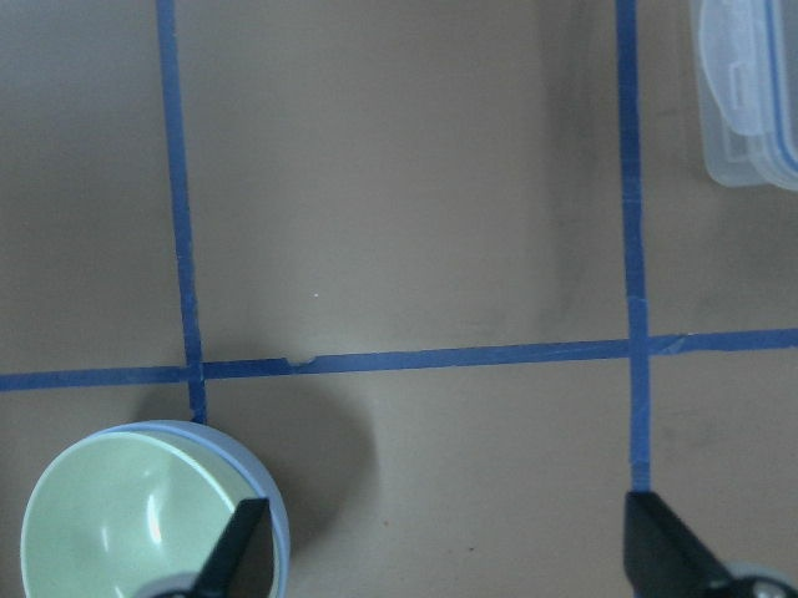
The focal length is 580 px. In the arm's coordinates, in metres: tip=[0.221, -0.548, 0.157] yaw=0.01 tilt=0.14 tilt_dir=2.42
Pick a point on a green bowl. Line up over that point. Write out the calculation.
Green bowl: at (131, 510)
Spot straight below the gripper: (455, 399)
Offset right in the image ≈ -0.183 m
Offset up in the image ≈ -0.060 m
Image right, in the arm's axes = (cos(yaw), sin(yaw)) = (cos(0.01), sin(0.01)) = (1.000, 0.010)
Image up, in the arm's axes = (-sin(yaw), cos(yaw)) = (-0.010, 1.000)
Move = offset right × image right + offset up × image up = -0.183 × (1.000, 0.010) + (-0.060) × (-0.010, 1.000) = (-0.182, -0.062) m
Target = tip + move = (0.221, -0.548) + (-0.182, -0.062) = (0.039, -0.610) m
Distance to move = √((-0.182)² + (-0.062)²) = 0.192 m
Lined up already (within 0.02 m)? 0.192 ≥ 0.02, so no
